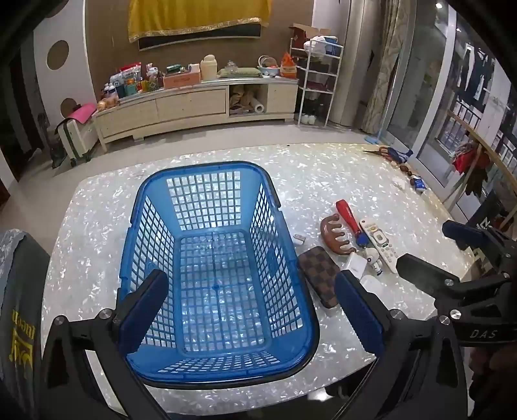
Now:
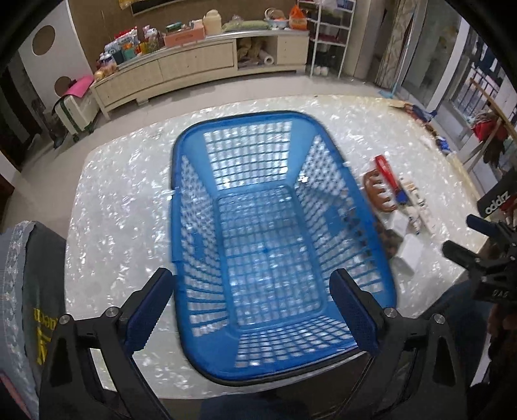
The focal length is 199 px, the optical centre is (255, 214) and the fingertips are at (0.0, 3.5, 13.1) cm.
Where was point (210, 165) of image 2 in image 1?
[173, 207]
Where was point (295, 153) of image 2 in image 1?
[246, 201]
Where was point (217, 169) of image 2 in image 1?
[179, 212]
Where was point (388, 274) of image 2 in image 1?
[307, 309]
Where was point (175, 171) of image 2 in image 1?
[137, 208]
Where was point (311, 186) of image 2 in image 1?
[258, 230]
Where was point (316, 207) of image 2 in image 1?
[261, 250]
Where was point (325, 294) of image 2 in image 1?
[269, 331]
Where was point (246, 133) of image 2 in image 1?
[202, 181]
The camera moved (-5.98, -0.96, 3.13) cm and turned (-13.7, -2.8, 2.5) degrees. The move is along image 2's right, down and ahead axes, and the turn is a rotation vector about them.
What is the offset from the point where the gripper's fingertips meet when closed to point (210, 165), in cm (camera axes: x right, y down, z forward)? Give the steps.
Same point in image 1: (173, 207)
Lens distortion: too large to triangulate
Estimated depth ~ 27.4 cm
Right of the camera ~ -6.3 cm
Down from the camera ~ -7.0 cm
From the fingertips = (right, down, depth) - fingertips = (-6.3, -7.0, 27.4) - (0.0, 3.5, 13.1) = (-6.3, -10.5, 14.3) cm
If I closed now, would that point be between the fingertips? no
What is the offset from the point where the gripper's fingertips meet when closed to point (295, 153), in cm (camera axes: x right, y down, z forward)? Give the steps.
Same point in image 1: (246, 201)
Lens distortion: small
With the camera's turn undone = (246, 201) rotated by (13.7, 2.8, -2.5) degrees = (254, 152)
Disparity in x = 254 - 295 = -41 px
Pixels from centre = 254 - 255 = -1 px
Depth = (focal length * move right - pixels from centre * move ahead) / disparity = (199 * (-5.98) - (-1) * 3.13) / (-41) = (-1190.02 - (-3.13)) / (-41) = -1186.89 / (-41) = 28.9 cm
Right of the camera ~ 6.1 cm
Down from the camera ~ -9.3 cm
From the fingertips = (right, down, depth) - fingertips = (6.1, -9.3, 28.9) - (0.0, 3.5, 13.1) = (6.1, -12.8, 15.8) cm
If I closed now, would that point be between the fingertips? no
